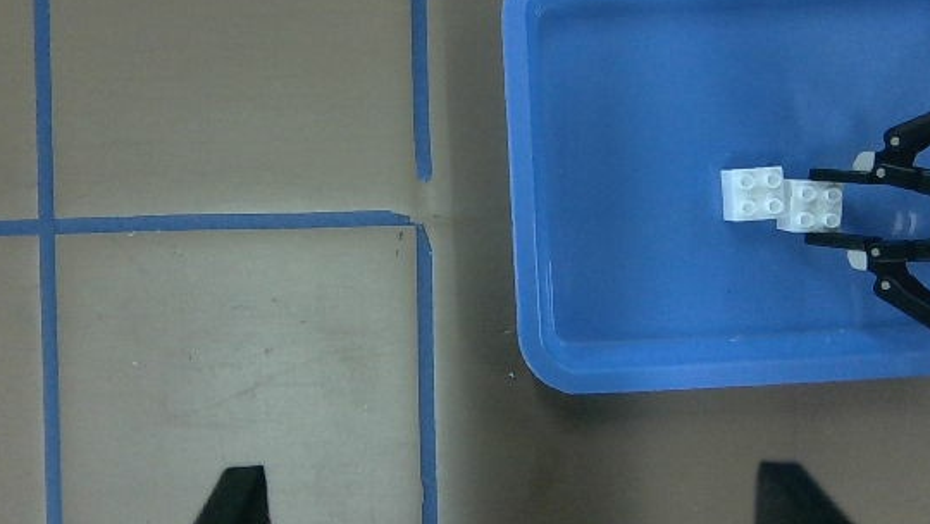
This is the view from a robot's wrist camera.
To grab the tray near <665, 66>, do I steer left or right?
Pretty sure it's right.
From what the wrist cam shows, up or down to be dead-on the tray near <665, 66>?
Move up in the image.
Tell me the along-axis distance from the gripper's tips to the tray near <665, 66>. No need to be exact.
Approximately 36 cm.
